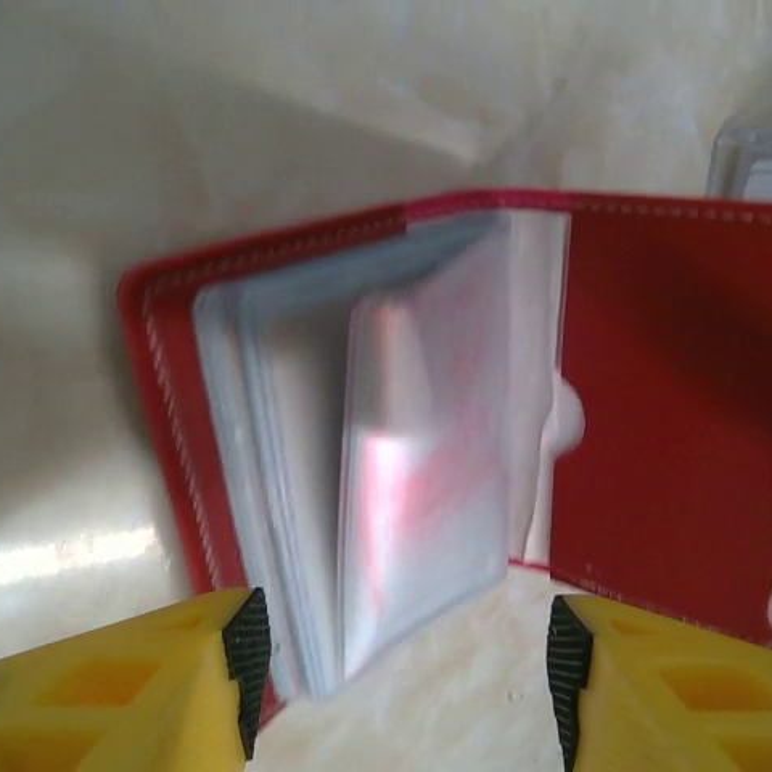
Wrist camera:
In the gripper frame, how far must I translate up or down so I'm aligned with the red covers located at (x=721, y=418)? 0.011 metres up.
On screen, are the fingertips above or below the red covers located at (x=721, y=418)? Below.
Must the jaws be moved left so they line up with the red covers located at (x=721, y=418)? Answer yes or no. No.
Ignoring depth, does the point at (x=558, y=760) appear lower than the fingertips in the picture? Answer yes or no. Yes.
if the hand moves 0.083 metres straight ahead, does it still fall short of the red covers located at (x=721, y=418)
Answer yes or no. No.
